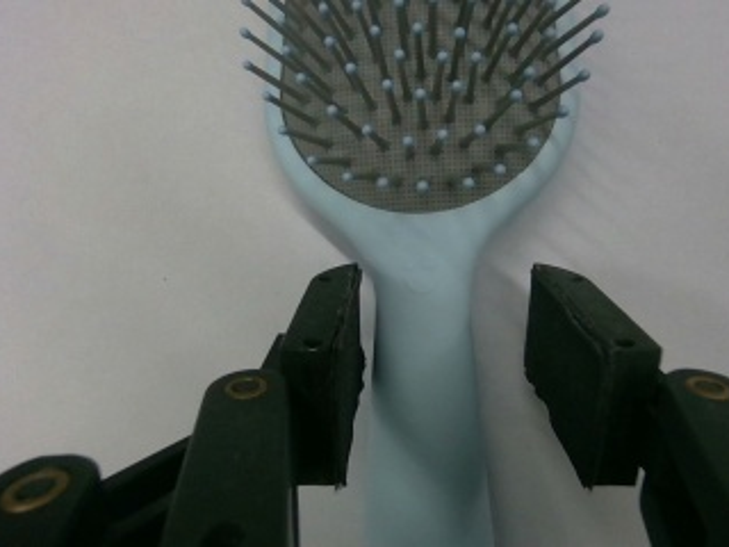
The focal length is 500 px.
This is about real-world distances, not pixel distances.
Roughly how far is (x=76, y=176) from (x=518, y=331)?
0.409 feet

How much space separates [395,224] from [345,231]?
0.010m

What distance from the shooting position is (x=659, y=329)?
11.3cm

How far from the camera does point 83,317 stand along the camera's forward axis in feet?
0.439

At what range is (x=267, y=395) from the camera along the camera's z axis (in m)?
0.068

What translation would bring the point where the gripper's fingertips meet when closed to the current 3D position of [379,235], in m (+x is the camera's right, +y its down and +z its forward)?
(-0.014, -0.016, -0.015)

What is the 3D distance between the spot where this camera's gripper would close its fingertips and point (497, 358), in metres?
0.020

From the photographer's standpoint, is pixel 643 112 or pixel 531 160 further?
pixel 643 112

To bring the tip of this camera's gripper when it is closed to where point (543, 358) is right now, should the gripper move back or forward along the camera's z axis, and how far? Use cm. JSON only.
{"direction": "back", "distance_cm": 2.3}

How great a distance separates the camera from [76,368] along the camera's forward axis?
132 mm

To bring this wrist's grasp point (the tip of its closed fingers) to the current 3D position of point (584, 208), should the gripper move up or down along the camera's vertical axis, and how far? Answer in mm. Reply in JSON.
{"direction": "up", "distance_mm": 25}

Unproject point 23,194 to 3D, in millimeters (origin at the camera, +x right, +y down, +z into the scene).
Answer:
(-93, -22, 142)

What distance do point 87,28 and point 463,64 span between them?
115 mm

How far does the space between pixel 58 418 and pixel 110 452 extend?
1.7 cm

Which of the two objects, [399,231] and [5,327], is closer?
[399,231]

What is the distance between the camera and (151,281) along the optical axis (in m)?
0.133

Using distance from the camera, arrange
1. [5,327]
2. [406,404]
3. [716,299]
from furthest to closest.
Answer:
[5,327] > [716,299] > [406,404]

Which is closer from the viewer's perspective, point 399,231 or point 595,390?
point 595,390

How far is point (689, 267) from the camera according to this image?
11.4cm

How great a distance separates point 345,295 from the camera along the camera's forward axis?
0.086m

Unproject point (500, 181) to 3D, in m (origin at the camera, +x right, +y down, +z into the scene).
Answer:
(0.026, -0.018, 0.094)

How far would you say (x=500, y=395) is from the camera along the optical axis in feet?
0.380

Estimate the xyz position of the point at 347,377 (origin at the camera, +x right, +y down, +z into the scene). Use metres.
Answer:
(-0.003, 0.017, 0.081)

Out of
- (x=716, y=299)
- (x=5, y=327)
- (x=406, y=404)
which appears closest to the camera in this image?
(x=406, y=404)

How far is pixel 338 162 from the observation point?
10.0cm
